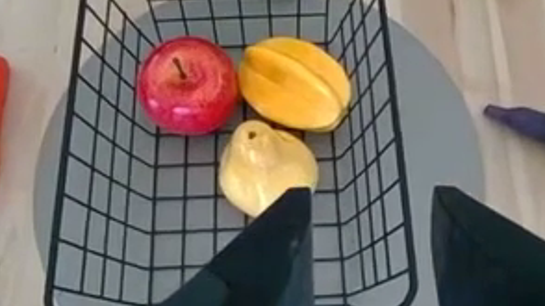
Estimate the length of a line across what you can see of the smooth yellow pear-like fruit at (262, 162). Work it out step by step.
Real size ≈ 7.0 cm
Opposite edges: (222, 182), (303, 143)
Size in the image = √((303 − 222)² + (182 − 143)²) = 90 px
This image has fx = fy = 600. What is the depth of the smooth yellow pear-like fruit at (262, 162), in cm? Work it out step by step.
Distance = focal length × real size / size in the image = 600 × 7.0 / 90 = 46.7 cm
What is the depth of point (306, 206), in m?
0.094
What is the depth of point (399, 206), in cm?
50.6
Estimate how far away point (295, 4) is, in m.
0.586
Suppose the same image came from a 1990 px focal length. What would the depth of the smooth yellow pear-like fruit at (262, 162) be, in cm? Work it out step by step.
Distance = focal length × real size / size in the image = 1990 × 7.0 / 90 = 154.8 cm
